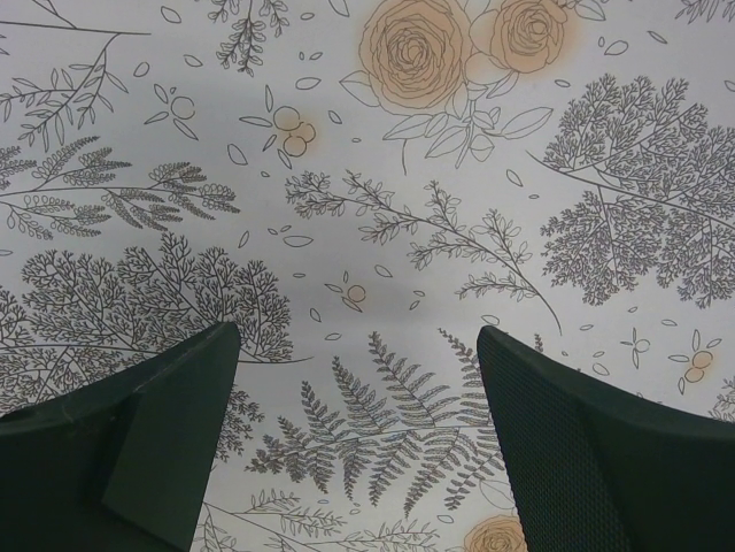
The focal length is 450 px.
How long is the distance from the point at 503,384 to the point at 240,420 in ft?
0.410

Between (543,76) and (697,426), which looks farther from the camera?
(543,76)

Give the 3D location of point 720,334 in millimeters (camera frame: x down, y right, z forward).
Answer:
(24, 164, 201)

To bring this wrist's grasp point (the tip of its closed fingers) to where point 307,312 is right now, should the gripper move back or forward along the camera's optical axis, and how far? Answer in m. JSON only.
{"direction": "forward", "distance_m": 0.036}

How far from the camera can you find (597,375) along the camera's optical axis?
0.204 metres

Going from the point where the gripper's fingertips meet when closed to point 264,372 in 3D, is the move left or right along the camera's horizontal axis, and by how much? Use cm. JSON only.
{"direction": "left", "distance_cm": 3.9}

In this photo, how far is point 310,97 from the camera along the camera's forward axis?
16.0 centimetres

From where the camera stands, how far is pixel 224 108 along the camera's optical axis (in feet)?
0.524

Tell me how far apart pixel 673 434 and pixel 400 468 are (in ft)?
0.556

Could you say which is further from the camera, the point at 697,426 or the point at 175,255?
the point at 175,255

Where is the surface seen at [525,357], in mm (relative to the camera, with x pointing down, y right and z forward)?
(19, 41, 111)

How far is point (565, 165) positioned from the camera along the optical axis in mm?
173

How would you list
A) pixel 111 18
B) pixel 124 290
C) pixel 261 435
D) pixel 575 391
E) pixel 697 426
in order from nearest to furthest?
pixel 697 426, pixel 575 391, pixel 111 18, pixel 124 290, pixel 261 435

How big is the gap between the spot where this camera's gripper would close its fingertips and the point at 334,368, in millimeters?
50

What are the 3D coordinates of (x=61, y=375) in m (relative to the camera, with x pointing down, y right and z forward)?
(0.040, -0.126, 0.188)

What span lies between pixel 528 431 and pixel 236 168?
13.0cm

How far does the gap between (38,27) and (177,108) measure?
50mm

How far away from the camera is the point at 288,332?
0.617 feet

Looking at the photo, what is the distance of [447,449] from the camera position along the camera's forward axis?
0.693 feet

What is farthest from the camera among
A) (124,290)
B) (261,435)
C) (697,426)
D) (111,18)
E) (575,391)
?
(261,435)

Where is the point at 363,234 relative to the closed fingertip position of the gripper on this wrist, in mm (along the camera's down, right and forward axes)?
(-36, 3, 28)

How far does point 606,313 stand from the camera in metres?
0.194

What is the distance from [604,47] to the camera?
0.161 m

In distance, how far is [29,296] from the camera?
177 millimetres

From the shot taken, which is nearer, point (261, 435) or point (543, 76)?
point (543, 76)

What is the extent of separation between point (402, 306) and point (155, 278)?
0.100 m
